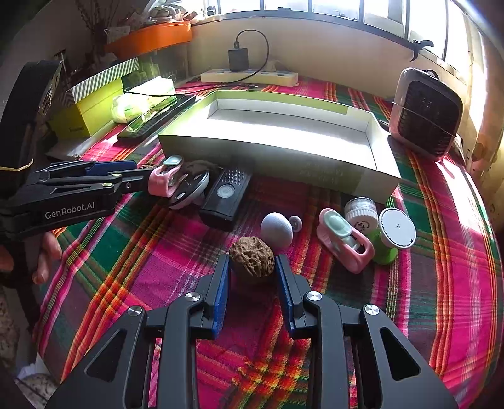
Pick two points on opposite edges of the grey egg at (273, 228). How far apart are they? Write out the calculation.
Real span ≈ 2.5 cm
Opposite edges: (263, 218), (289, 245)
Span in pixels = √((289 − 263)² + (245 − 218)²) = 37 px
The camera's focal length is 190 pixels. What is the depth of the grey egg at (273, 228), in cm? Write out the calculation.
Depth = focal length × real span / span in pixels = 190 × 2.5 / 37 = 12.8 cm
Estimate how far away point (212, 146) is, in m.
0.169
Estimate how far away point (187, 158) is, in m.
0.189
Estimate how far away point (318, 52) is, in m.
0.377
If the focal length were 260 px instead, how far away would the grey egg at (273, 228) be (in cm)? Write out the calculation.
Depth = focal length × real span / span in pixels = 260 × 2.5 / 37 = 17.6 cm
